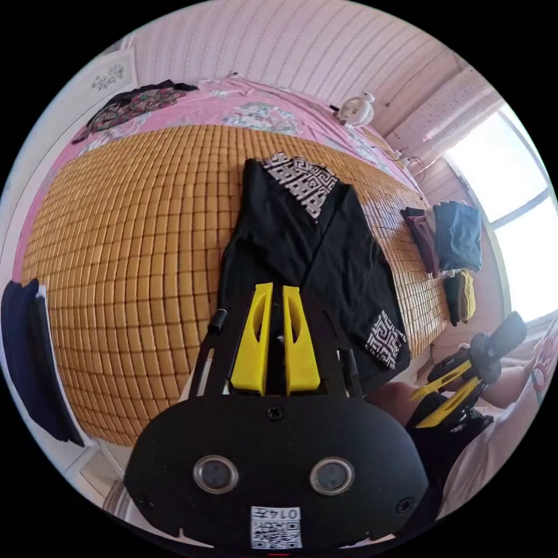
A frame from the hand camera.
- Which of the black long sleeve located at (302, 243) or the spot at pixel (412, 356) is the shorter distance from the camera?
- The black long sleeve located at (302, 243), by the look of it.
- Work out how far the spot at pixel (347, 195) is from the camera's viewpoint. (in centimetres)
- About 40 cm from the camera.
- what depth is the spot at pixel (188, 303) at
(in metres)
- It's 0.22 m away.
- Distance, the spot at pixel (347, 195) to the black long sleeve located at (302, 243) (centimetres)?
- About 24 cm.
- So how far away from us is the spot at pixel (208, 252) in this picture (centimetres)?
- Approximately 25 cm.
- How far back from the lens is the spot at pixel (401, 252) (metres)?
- The camera is 0.46 m from the spot at pixel (401, 252).
